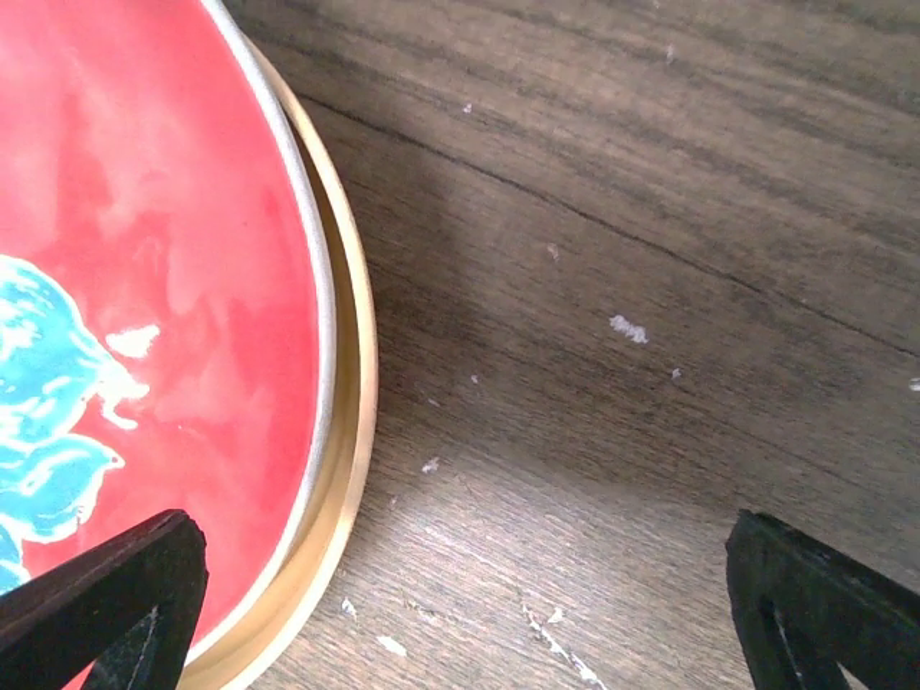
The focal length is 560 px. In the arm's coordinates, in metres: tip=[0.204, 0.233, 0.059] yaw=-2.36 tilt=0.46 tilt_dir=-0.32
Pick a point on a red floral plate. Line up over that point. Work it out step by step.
Red floral plate: pixel (167, 322)
Spot straight below the gripper: (507, 476)
Offset right in the image ≈ -0.080 m
Offset up in the image ≈ 0.039 m
Image right, in the arm's axes = (cos(yaw), sin(yaw)) = (cos(-2.36), sin(-2.36)) = (-0.710, -0.704)
Image up, in the arm's axes = (-sin(yaw), cos(yaw)) = (0.704, -0.710)
Move = offset right * image right + offset up * image up = -0.080 * (-0.710, -0.704) + 0.039 * (0.704, -0.710) = (0.084, 0.029) m
Target = tip + move = (0.204, 0.233) + (0.084, 0.029) = (0.288, 0.262) m
Length of the move = sqrt(0.084^2 + 0.029^2) = 0.089 m
Lined up before the move (within 0.02 m)? 0.089 >= 0.02, so no
